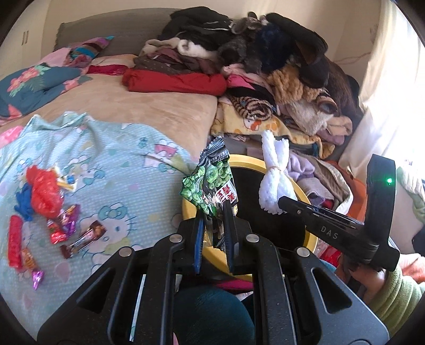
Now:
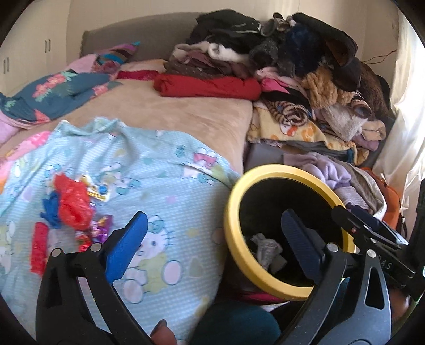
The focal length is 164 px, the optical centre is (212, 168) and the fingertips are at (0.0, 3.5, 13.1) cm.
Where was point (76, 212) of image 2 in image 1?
[46, 199]
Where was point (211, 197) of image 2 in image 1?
[170, 185]
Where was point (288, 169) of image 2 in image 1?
[247, 159]
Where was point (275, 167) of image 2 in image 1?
[235, 157]
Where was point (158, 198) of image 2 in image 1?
[121, 187]
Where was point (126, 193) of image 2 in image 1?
[92, 183]
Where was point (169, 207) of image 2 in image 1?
[131, 194]
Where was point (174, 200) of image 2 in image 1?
[136, 188]
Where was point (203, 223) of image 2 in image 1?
[163, 209]
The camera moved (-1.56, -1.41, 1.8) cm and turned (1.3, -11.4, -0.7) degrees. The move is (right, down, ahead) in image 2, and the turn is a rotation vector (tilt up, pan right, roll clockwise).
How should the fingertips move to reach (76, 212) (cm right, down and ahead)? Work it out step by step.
In image 1: (46, 199)
Lens distortion: too large to triangulate
Depth by eye ≈ 15.0 cm
Right of the camera ≈ -17.5 cm
Down from the camera ≈ 5.6 cm
From the fingertips = (right, down, depth) - fingertips = (-17.5, 5.6, 15.0) - (0.0, 3.5, 13.1) = (-17.5, 2.1, 1.9) cm
Between the fingers? no
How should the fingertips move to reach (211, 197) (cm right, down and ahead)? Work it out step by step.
In image 1: (170, 185)
Lens distortion: small
Corrected for the turn = (170, 185) rotated by (-1.3, 11.4, 0.7) degrees = (203, 188)
Disparity in y = 188 - 197 = -9 px, too small to triangulate
Depth by eye ≈ 28.6 cm
Right of the camera = (x - centre x) * depth / focal length = (211 - 212) * 28.6 / 164 = -0.2 cm
Down from the camera = (y - centre y) * depth / focal length = (197 - 168) * 28.6 / 164 = 5.1 cm
From the fingertips = (right, down, depth) - fingertips = (-0.2, 5.1, 28.6) - (0.0, 3.5, 13.1) = (-0.2, 1.6, 15.5) cm
Between the fingers? no
